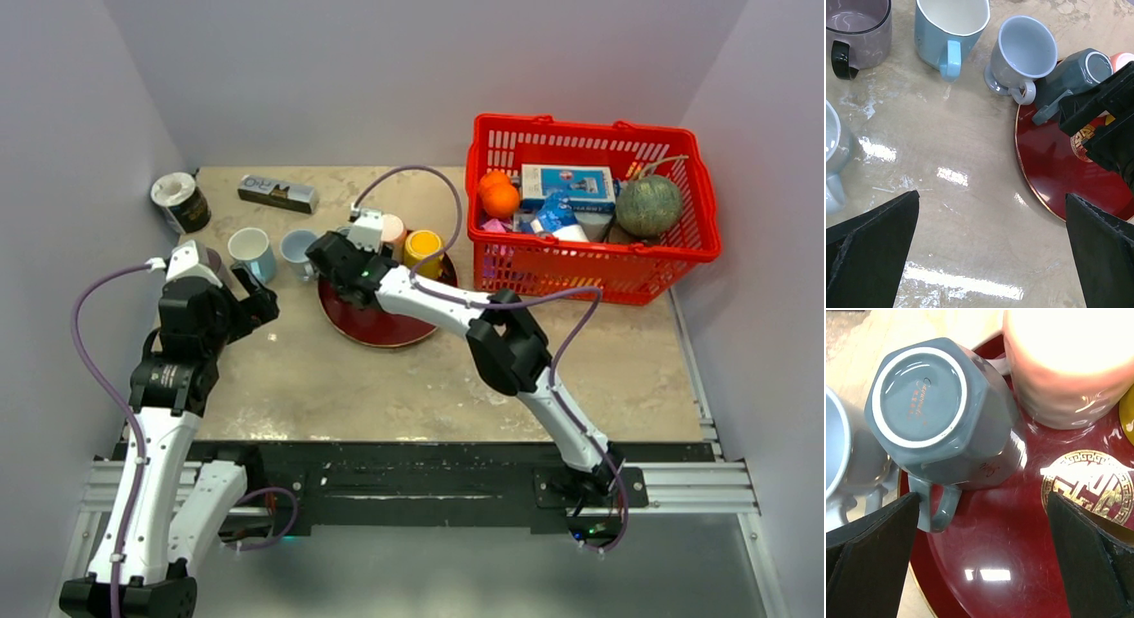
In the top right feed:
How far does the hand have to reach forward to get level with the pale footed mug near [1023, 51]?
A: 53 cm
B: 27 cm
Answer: B
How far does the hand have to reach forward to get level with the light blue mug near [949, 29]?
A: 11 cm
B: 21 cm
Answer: B
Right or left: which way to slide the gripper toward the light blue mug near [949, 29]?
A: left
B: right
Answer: A
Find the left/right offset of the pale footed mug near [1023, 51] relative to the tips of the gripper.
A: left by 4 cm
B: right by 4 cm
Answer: B
